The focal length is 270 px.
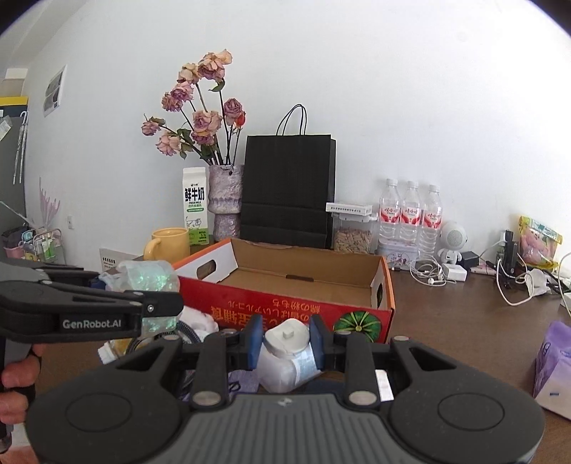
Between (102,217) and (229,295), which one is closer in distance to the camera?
(229,295)

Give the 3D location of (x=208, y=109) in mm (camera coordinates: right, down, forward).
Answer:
(-281, -533, 817)

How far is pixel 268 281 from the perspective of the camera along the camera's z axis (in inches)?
21.22

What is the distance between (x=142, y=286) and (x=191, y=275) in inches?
10.76

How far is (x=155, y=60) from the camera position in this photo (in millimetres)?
824

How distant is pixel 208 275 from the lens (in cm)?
49.7

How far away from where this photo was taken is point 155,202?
1002mm

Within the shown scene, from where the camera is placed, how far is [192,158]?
0.890 meters

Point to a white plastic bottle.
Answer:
(287, 357)

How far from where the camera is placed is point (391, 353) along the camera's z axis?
0.277ft

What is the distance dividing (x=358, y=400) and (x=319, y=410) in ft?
0.035

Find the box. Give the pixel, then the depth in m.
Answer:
(286, 311), 0.325 m

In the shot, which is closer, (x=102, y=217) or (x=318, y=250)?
(x=318, y=250)

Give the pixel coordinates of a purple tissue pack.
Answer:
(554,368)

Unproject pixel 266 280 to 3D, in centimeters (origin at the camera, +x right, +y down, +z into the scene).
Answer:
(-4.1, 4.5, 54.4)

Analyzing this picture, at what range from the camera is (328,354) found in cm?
9.6

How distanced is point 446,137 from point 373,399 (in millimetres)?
814

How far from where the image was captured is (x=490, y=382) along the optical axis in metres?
0.050

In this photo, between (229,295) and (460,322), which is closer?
(229,295)

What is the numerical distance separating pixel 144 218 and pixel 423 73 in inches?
47.18
